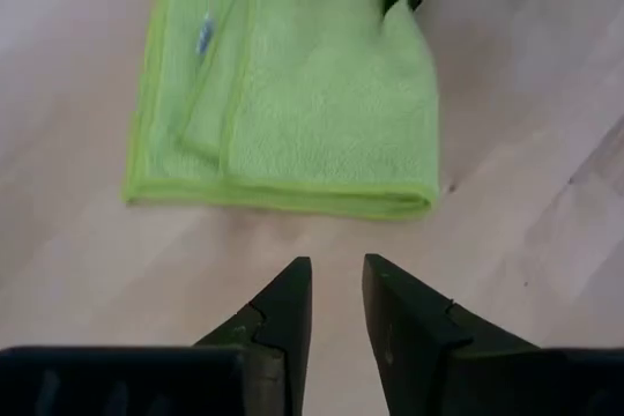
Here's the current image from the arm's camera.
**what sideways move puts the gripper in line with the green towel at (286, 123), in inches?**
Estimate: 0.6 inches to the left.

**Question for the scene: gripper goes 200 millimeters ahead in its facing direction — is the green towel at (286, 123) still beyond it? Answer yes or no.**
No.

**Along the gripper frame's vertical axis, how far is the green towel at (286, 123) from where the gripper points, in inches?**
Move the gripper 1.2 inches up.

